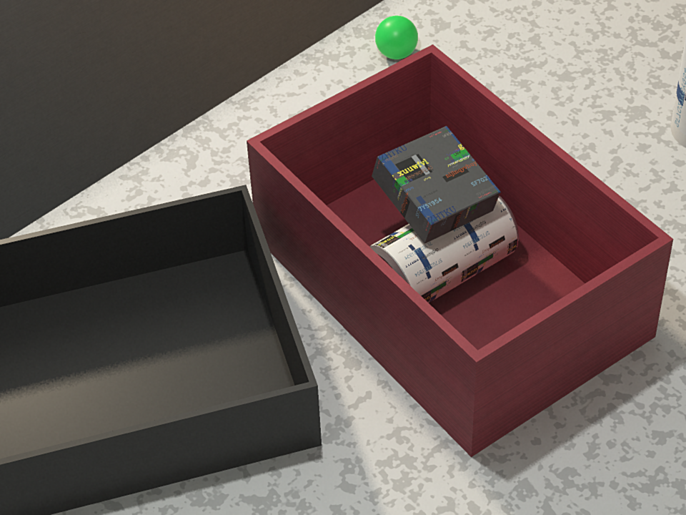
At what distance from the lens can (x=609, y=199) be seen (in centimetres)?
127.2

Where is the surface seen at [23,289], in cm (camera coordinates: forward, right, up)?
(135.8, -27.4, -2.7)

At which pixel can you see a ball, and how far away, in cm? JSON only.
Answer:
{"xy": [396, 37], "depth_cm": 154.3}

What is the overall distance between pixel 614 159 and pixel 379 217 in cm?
23.1

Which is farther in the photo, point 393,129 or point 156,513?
point 393,129

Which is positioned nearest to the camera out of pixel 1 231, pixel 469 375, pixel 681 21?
pixel 469 375

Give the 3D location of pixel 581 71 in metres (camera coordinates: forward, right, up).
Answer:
(1.555, 0.234, 0.183)

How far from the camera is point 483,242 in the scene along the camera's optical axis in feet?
4.365

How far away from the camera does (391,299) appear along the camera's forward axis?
4.044 ft

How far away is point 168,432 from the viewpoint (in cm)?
119.2

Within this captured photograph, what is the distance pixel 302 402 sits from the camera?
1.213 m

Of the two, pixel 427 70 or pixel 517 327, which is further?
pixel 427 70

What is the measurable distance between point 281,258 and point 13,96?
437 mm

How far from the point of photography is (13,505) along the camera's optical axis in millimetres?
1202

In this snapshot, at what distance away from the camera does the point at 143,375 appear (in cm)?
131.0

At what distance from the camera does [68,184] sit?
70.84 inches

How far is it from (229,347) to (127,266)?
12.3 centimetres

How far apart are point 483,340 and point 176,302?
265 millimetres
